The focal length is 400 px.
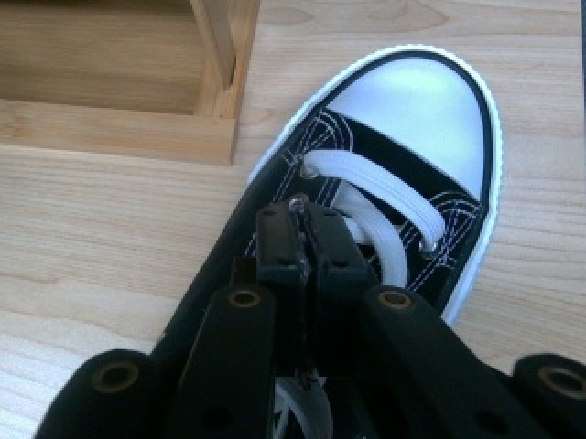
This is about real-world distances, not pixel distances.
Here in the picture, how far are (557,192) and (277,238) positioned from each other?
0.499 ft

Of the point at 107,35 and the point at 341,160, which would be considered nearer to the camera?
the point at 341,160

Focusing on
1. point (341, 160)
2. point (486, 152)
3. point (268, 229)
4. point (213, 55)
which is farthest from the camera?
point (213, 55)

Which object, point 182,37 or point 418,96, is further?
point 182,37

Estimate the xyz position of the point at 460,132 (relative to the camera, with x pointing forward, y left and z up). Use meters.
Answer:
(0.143, -0.057, 0.030)

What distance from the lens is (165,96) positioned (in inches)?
7.56

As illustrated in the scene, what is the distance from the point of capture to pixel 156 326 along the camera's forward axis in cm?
16.9

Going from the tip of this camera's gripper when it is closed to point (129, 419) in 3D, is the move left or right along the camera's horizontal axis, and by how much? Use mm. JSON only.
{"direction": "left", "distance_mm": 19}

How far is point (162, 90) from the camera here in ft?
0.63

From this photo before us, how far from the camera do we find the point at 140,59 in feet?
0.65

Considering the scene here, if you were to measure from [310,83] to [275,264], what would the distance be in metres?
0.14

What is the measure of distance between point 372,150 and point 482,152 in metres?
0.04

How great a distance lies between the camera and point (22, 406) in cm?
16.0

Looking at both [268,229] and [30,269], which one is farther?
[30,269]

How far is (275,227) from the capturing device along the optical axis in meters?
0.09

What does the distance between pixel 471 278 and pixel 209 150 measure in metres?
0.12

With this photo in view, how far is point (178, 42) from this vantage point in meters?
0.20

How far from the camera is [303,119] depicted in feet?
0.47

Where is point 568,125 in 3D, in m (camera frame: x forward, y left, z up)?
(0.192, -0.125, 0.043)

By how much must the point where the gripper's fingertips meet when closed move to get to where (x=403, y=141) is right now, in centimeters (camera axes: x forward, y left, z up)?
(2.5, -3.9, 3.3)

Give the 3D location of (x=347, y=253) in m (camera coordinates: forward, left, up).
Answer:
(0.083, -0.011, -0.007)

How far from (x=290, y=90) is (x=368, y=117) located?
6.9 centimetres

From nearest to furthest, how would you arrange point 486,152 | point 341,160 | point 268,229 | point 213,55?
point 268,229 < point 341,160 < point 486,152 < point 213,55

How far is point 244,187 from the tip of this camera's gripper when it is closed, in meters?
0.08

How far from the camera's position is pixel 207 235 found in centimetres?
17.9

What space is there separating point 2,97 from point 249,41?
13.3 cm

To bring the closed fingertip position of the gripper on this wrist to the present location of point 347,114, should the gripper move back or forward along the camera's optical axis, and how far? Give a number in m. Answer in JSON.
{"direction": "forward", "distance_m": 0.029}
